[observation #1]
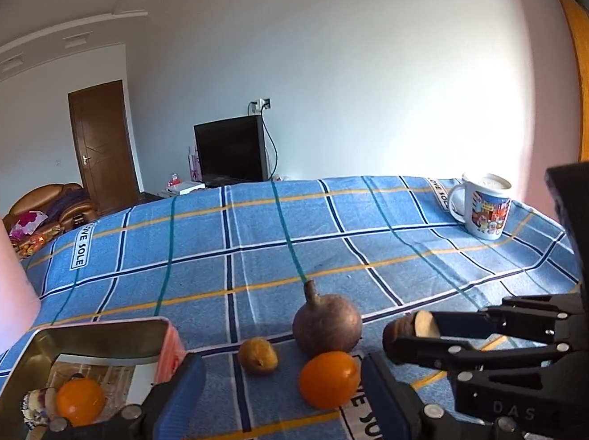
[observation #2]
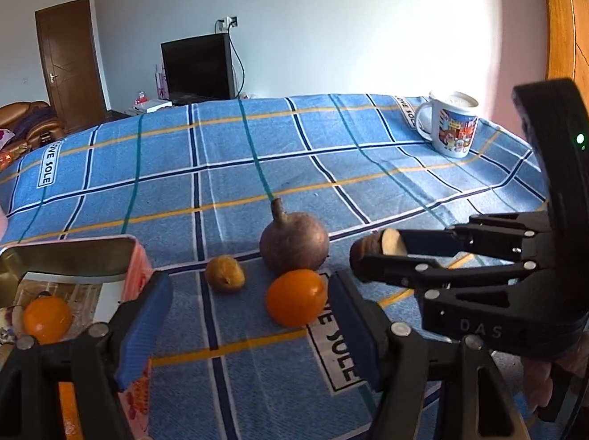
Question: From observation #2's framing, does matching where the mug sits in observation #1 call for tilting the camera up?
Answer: Yes

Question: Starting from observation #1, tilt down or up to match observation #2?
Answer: Down

